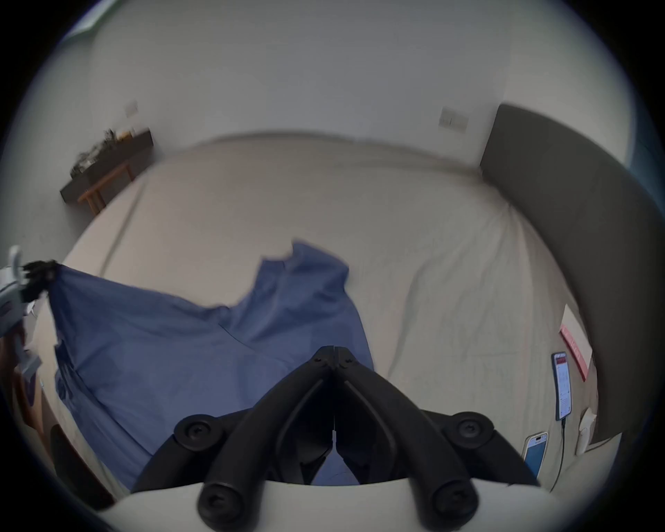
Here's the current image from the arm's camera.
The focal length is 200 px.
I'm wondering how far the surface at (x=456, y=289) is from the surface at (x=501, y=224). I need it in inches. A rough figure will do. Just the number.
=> 17
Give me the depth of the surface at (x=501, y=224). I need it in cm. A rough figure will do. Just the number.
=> 50
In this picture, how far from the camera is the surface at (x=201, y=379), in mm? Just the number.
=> 201
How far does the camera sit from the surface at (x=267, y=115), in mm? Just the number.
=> 858
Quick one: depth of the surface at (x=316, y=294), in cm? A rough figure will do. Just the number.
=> 29
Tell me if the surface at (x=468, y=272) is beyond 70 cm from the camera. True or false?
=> False.
